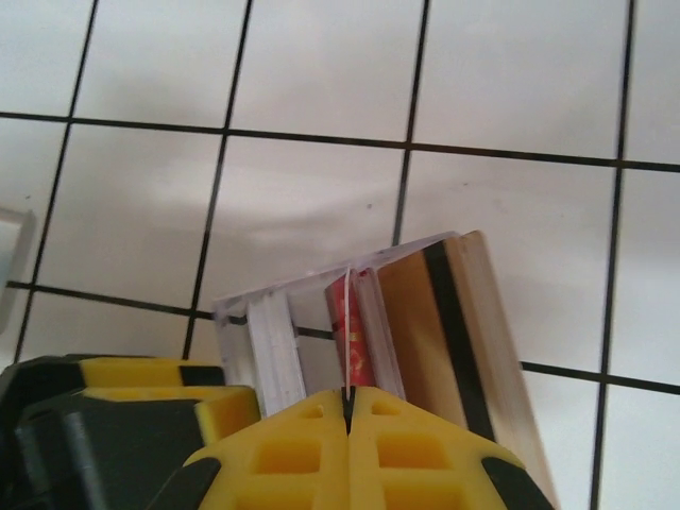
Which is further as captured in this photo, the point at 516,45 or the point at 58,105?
the point at 58,105

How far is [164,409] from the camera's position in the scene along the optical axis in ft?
0.419

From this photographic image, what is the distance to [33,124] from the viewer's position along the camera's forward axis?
0.820 ft

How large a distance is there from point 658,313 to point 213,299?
0.694 ft

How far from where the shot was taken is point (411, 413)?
7.7 cm

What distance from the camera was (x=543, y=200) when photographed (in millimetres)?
200

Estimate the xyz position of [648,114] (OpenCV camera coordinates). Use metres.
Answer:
(0.147, -0.069, 0.198)

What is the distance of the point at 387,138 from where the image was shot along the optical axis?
216mm

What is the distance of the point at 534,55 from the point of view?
209mm

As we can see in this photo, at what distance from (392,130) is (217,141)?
96 mm

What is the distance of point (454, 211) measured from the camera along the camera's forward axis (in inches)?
8.10

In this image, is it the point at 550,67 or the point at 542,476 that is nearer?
the point at 542,476

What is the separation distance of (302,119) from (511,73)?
0.109 metres

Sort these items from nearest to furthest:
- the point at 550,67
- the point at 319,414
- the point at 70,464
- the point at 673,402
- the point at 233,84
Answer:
the point at 319,414 < the point at 70,464 < the point at 673,402 < the point at 550,67 < the point at 233,84

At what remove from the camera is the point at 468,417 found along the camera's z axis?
5.09 inches

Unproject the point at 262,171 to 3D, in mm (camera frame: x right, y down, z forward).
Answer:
(-41, -47, 224)

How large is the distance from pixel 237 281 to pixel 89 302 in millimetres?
86

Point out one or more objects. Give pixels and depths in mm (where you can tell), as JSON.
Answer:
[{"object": "gold card", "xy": [457, 319], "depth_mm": 132}, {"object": "red card", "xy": [356, 335]}]
